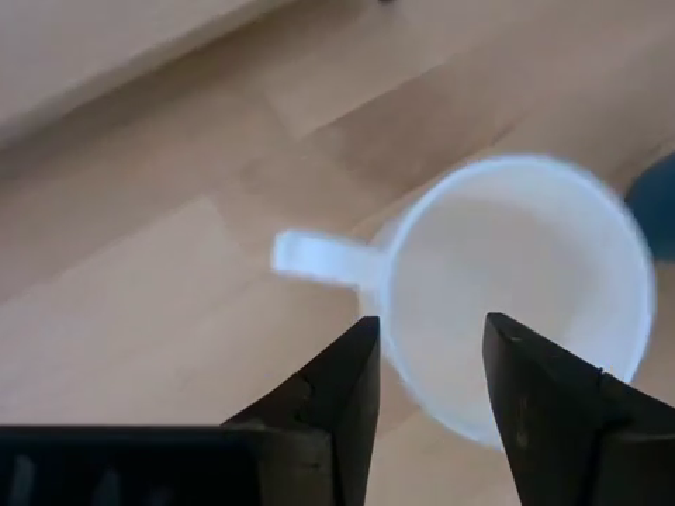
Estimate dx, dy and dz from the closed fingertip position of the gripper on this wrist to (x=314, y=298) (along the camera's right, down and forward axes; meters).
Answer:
(-0.031, 0.001, 0.107)

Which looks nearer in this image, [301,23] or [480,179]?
[480,179]

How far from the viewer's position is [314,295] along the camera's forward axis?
8.47 inches

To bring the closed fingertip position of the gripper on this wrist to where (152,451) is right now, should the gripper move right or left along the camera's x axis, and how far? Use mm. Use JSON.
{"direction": "left", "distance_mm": 35}

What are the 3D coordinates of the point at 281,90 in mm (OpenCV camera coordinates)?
(-25, -76, 218)

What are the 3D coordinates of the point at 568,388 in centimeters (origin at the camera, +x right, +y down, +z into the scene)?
(3.4, 2.0, 6.4)

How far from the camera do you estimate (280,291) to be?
0.214m

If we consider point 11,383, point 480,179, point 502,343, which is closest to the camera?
point 502,343

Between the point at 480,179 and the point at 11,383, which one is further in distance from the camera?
the point at 11,383

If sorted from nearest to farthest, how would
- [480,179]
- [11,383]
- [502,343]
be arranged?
[502,343] → [480,179] → [11,383]

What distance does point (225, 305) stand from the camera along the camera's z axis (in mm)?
212

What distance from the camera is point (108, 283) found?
20.8 cm

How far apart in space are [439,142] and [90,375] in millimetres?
192

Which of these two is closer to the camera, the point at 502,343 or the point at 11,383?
the point at 502,343

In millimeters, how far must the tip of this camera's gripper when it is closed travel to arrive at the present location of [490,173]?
60

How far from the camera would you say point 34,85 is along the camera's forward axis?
168mm

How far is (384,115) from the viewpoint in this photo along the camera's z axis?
22.1cm

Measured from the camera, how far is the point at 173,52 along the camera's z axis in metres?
0.179

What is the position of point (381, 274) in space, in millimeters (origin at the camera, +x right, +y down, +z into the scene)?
(13, 6, 132)

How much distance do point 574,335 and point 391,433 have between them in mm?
101

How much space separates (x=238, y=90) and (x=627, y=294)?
183mm

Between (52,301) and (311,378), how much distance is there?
17.8 cm

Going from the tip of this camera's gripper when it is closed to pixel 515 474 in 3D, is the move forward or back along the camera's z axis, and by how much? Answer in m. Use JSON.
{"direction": "back", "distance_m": 0.027}

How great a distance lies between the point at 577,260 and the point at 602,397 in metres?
0.109

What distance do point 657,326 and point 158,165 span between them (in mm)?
265

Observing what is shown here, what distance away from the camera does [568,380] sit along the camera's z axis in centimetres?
6.7

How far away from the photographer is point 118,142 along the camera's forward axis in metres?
0.211
